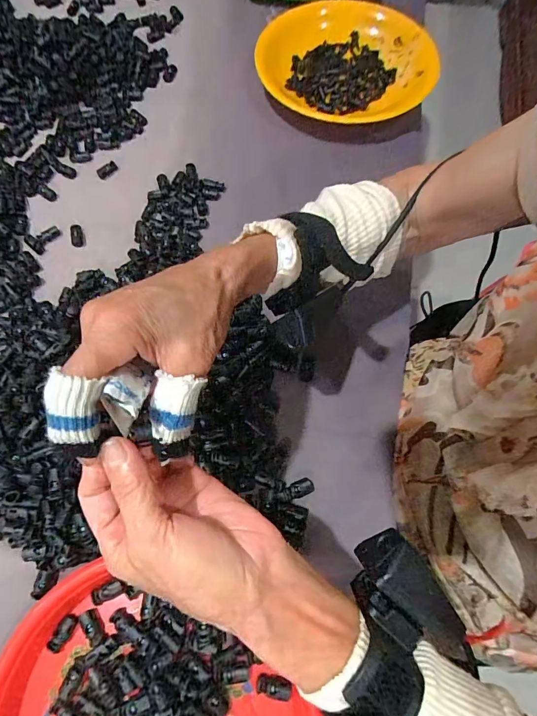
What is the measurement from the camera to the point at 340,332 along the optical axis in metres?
0.417

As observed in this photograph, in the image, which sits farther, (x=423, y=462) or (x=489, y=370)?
(x=423, y=462)

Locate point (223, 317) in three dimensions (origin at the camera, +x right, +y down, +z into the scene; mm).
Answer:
(-25, -22, 210)

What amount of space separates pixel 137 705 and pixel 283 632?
20.2 centimetres

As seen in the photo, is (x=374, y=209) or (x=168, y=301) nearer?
(x=168, y=301)

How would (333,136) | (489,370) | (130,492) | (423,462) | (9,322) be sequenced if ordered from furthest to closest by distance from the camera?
(333,136) > (9,322) > (423,462) > (489,370) > (130,492)

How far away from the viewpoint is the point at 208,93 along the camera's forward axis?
0.587m

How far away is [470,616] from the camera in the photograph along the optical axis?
1.054 ft

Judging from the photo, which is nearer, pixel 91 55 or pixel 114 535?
pixel 114 535

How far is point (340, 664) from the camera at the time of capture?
18.8 cm

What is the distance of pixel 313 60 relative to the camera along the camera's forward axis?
581 mm

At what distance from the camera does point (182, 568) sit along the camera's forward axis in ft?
0.551

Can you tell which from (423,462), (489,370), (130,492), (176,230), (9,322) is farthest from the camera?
(176,230)

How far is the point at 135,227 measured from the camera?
1.528 feet

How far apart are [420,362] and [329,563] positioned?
226mm

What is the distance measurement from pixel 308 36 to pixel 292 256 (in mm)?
529

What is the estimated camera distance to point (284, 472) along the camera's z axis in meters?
0.368

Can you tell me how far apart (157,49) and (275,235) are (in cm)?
54.3

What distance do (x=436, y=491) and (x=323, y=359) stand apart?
0.162 meters

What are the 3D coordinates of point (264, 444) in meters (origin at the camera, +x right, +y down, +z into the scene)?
(-0.004, 0.085, 0.373)

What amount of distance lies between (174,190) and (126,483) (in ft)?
1.355

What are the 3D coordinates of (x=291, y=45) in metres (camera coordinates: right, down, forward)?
(0.032, -0.458, 0.570)

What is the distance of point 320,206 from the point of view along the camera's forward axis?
0.292m
